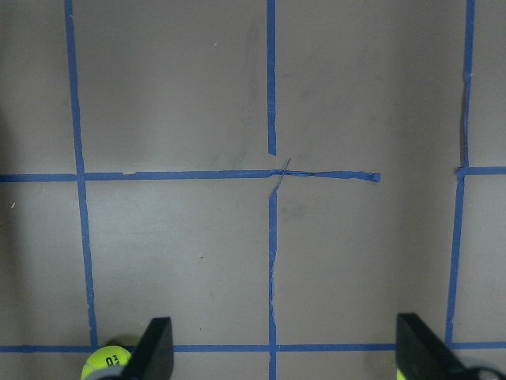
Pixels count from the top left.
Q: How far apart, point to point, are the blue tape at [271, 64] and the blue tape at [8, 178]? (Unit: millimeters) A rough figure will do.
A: About 362 mm.
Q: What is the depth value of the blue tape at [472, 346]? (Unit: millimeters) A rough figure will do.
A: About 490 mm.
